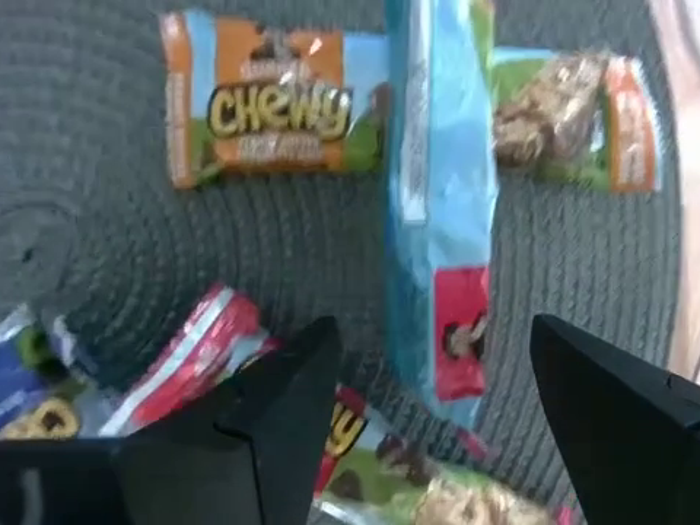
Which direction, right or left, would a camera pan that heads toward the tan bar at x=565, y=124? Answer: right
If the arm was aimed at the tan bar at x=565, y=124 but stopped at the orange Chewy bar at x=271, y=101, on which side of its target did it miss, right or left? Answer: left
